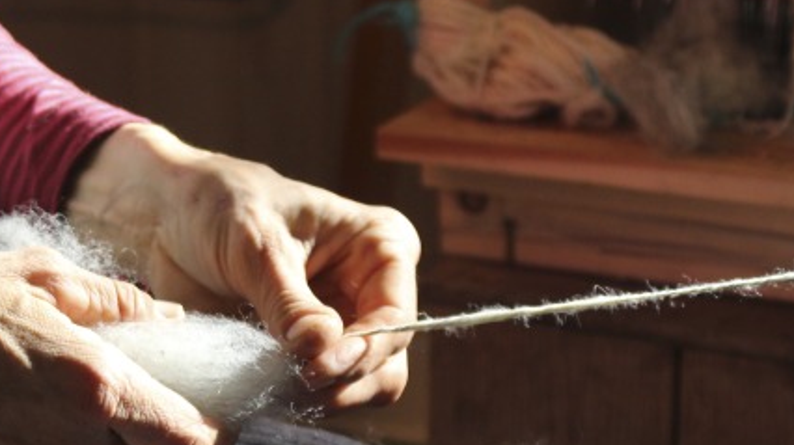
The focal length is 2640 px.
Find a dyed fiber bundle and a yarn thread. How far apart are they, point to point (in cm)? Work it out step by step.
Dyed fiber bundle: pixel (543, 71), depth ≈ 184.8 cm
Yarn thread: pixel (692, 293), depth ≈ 137.6 cm
Difference across the image ≈ 16.5 cm
Depth difference = 184.8 − 137.6 = 47.2 cm
Total distance = √(difference across the image² + depth difference²) = √(16.5² + 47.2²) = 50.0 cm
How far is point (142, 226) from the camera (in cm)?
152.6
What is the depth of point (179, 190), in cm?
150.1
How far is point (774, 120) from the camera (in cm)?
185.4
